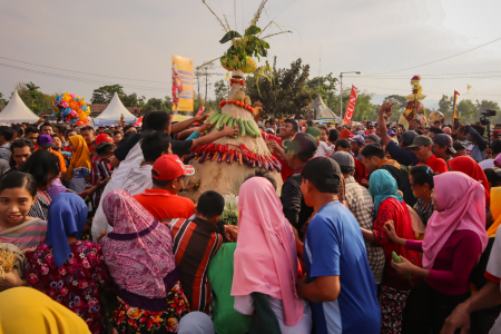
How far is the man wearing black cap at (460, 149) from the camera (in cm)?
593.0
